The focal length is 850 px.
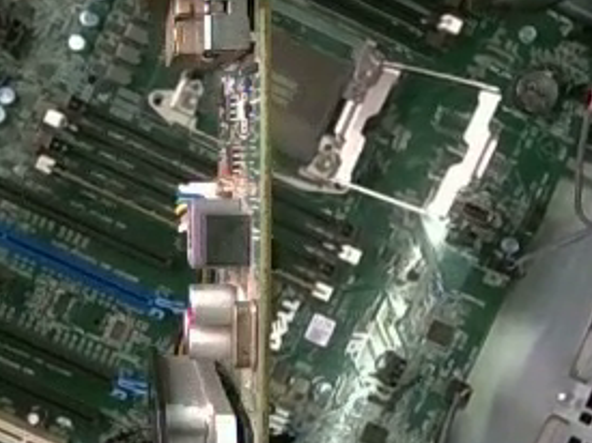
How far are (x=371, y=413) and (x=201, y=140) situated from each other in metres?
0.154

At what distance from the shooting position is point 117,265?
390 mm

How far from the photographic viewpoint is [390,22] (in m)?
0.409

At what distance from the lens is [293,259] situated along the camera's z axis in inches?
15.96

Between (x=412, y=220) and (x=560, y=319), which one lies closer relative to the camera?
(x=412, y=220)

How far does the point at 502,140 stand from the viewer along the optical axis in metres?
0.424

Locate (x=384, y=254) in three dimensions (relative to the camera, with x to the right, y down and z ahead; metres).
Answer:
(0.040, 0.016, 0.415)

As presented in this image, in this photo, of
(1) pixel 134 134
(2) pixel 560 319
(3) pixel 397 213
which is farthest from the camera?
(2) pixel 560 319

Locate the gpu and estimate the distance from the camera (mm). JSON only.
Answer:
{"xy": [252, 332], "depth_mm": 137}

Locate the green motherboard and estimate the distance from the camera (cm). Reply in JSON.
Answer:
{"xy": [414, 332], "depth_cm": 42.0}

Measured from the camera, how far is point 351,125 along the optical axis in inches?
15.82

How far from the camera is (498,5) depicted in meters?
0.409

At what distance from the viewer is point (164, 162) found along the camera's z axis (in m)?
0.392

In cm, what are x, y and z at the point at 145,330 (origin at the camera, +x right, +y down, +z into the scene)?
(-7.1, 5.1, 39.4)

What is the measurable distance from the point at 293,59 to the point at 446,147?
84mm

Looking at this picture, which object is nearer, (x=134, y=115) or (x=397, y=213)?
(x=134, y=115)

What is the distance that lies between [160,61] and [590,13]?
7.98 inches

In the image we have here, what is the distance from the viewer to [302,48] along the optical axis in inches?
15.85

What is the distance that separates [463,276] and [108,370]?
175 mm
